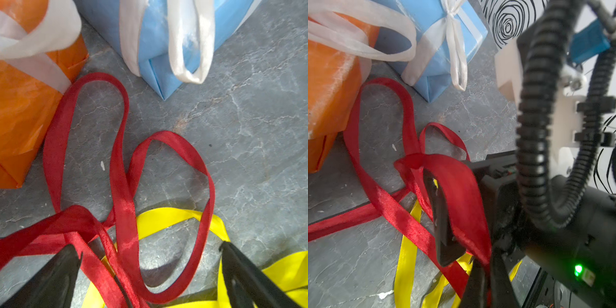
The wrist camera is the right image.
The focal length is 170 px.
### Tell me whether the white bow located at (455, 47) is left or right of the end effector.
left

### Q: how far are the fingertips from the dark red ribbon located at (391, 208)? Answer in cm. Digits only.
14.5

